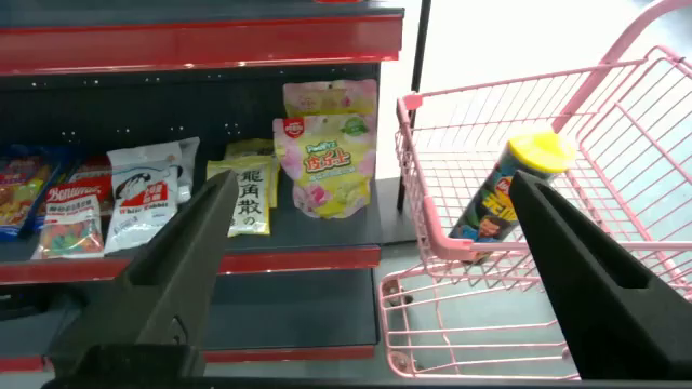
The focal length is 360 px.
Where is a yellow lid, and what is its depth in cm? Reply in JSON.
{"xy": [542, 149], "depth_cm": 37.3}
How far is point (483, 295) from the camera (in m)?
1.13
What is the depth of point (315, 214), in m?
0.69
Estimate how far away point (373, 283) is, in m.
1.01
